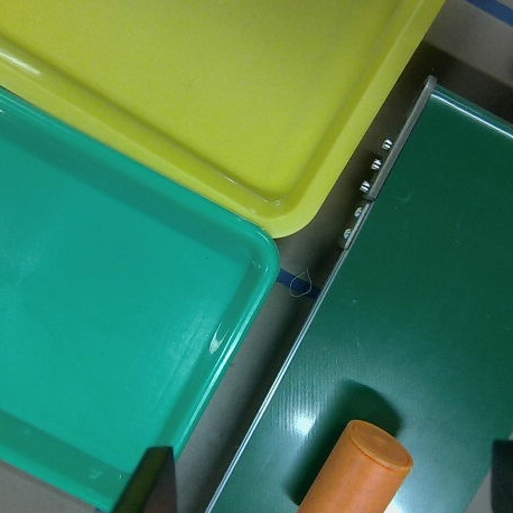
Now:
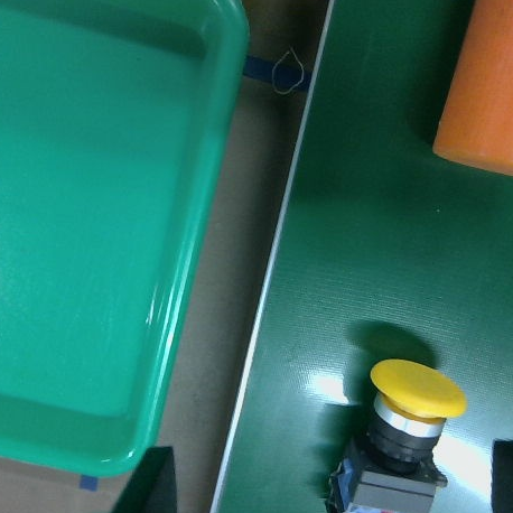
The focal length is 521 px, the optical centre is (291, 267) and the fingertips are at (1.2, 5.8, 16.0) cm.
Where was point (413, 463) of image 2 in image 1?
out of view
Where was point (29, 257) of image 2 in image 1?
[105, 359]
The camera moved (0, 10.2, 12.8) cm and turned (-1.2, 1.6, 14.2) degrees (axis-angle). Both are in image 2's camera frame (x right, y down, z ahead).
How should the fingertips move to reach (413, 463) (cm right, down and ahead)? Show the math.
Same point in image 1: out of view, so can't triangulate
Depth by eye ≈ 20.9 cm
Right of the camera = (x - centre x) · depth / focal length = (413 - 291) · 20.9 / 521 = 4.9 cm
Down from the camera = (y - centre y) · depth / focal length = (463 - 267) · 20.9 / 521 = 7.9 cm
From the fingertips = (right, down, depth) - fingertips = (4.9, 7.9, 20.9) - (1.2, 5.8, 16.0) = (3.7, 2.1, 4.9) cm
Between the fingers? no
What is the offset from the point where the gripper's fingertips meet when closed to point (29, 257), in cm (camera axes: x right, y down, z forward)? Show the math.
Same point in image 1: (105, 359)
Lens distortion: small
With the camera's turn undone = (105, 359) rotated by (1.2, -1.6, -14.2) degrees = (117, 394)
Disparity in y = 394 - 257 = 137 px
Pixels from centre = 394 - 267 = 127 px
Depth = (focal length · move down - pixels from centre · move ahead) / disparity = (521 · 10.2 - 127 · 12.8) / 137 = (5314.2 - 1625.6) / 137 = 3688.6 / 137 = 26.9 cm
Right of the camera = (x - centre x) · depth / focal length = (29 - 291) · 26.9 / 521 = -13.5 cm
Down from the camera = (y - centre y) · depth / focal length = (257 - 267) · 26.9 / 521 = -0.5 cm
From the fingertips = (right, down, depth) - fingertips = (-13.5, -0.5, 26.9) - (1.2, 5.8, 16.0) = (-14.7, -6.3, 10.9) cm
Between the fingers? no
